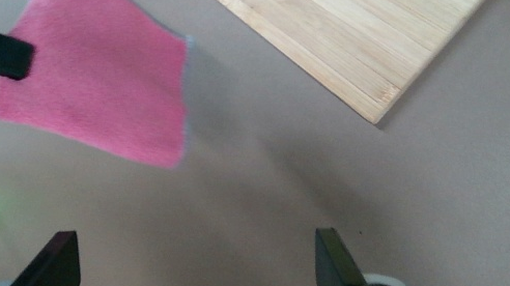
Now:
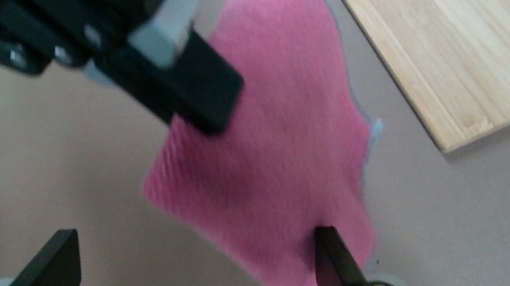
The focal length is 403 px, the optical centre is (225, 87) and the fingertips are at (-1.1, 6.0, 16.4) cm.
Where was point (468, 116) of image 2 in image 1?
[378, 89]
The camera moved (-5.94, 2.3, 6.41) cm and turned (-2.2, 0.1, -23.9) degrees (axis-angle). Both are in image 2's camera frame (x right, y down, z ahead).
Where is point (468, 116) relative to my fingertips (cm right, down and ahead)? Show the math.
In image 1: (378, 89)
Lens distortion: small
With the camera's turn undone = (378, 89) rotated by (2.2, -0.1, 23.9) degrees = (366, 135)
Shift in x = 366 - 468 = -102 px
Pixels from centre = 366 - 225 = 141 px
Depth = (focal length * move right - pixels from centre * move ahead) / shift = (403 * (-5.94) - 141 * 6.41) / (-102) = (-2393.82 - 903.81) / (-102) = -3297.63 / (-102) = 32.3 cm
Right of the camera ~ 19.7 cm
Down from the camera ~ 2.3 cm
From the fingertips = (right, down, depth) - fingertips = (19.7, 2.3, 32.3) - (-1.1, 6.0, 16.4) = (20.8, -3.7, 15.9) cm
Between the fingers? no
